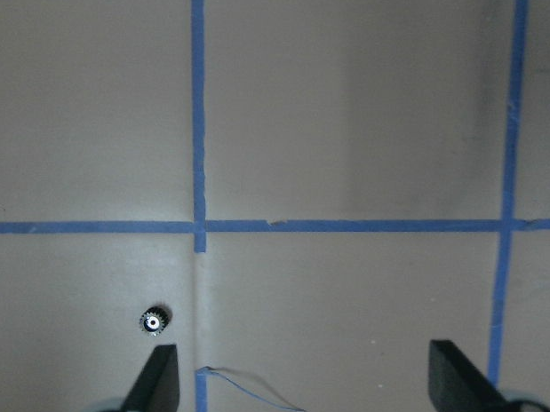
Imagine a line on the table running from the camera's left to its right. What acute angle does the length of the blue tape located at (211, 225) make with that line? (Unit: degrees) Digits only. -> 0
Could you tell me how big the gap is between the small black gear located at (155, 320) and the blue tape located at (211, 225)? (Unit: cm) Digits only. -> 7.8
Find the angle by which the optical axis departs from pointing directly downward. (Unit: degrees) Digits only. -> 8
